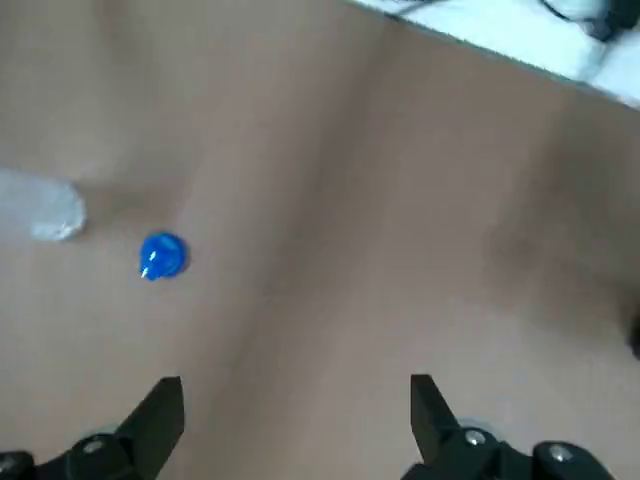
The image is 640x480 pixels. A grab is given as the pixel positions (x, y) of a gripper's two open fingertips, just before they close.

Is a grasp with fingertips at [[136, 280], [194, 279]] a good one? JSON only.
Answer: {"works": false, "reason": "slips"}

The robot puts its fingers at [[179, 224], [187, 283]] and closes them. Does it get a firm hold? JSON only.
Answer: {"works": false, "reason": "slips"}

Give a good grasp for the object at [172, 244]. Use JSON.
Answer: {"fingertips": [[160, 284], [163, 229]]}

